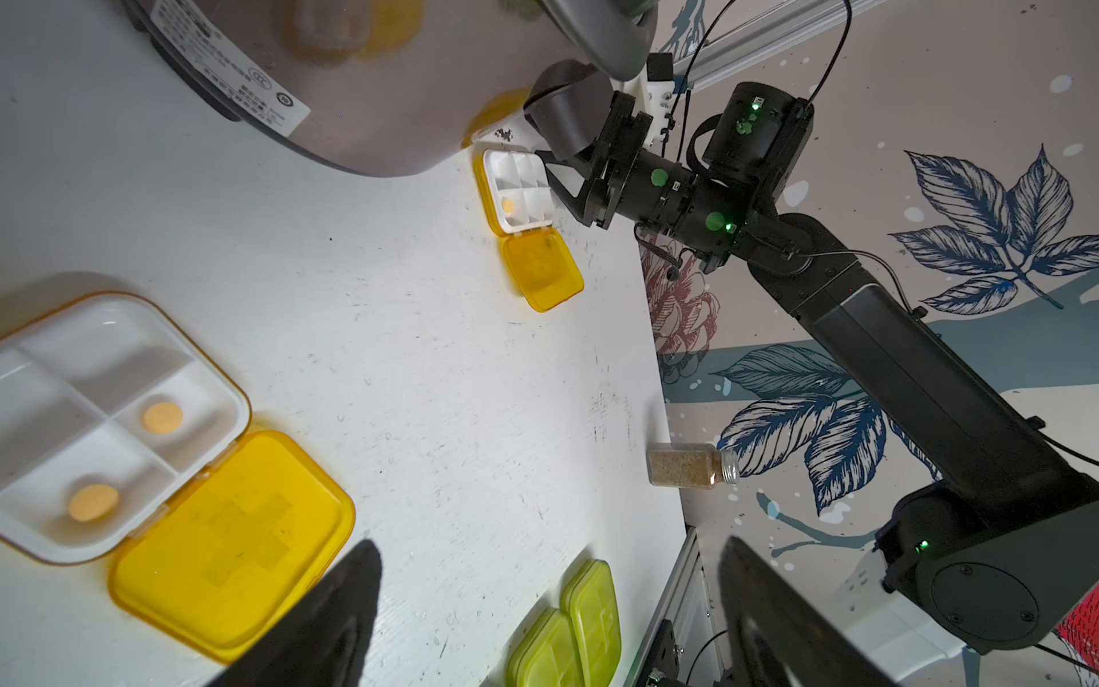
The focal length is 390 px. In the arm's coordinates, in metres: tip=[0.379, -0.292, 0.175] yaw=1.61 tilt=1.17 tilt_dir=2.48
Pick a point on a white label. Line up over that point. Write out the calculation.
White label: pixel (208, 55)
Going straight down, the gripper lands at: (267, 514)
Offset right in the picture ≈ -0.070 m
Offset up in the picture ≈ 0.155 m
Picture right, in the arm's axes = (cos(yaw), sin(yaw)) = (cos(1.61), sin(1.61)) = (-0.039, 0.999)
Picture up, in the arm's axes = (-sin(yaw), cos(yaw)) = (-0.999, -0.039)
Move = offset right × picture right + offset up × picture up = -0.070 × (-0.039, 0.999) + 0.155 × (-0.999, -0.039) = (-0.152, -0.076) m
New position = tip + move = (0.379, -0.292) + (-0.152, -0.076) = (0.227, -0.368) m
Distance to move = √((-0.152)² + (-0.076)²) = 0.170 m
Lined up to begin with (within 0.02 m)? 0.170 ≥ 0.02, so no
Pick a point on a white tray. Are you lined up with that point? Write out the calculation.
White tray: pixel (105, 359)
Going straight down, the gripper lands at: (267, 514)
Offset right in the picture ≈ -0.066 m
Offset up in the picture ≈ 0.054 m
Picture right, in the arm's axes = (cos(yaw), sin(yaw)) = (cos(1.61), sin(1.61)) = (-0.039, 0.999)
Picture up, in the arm's axes = (-sin(yaw), cos(yaw)) = (-0.999, -0.039)
Move = offset right × picture right + offset up × picture up = -0.066 × (-0.039, 0.999) + 0.054 × (-0.999, -0.039) = (-0.051, -0.068) m
New position = tip + move = (0.379, -0.292) + (-0.051, -0.068) = (0.328, -0.360) m
Distance to move = √((-0.051)² + (-0.068)²) = 0.085 m
Lined up (within 0.02 m)? 0.085 ≥ 0.02, so no
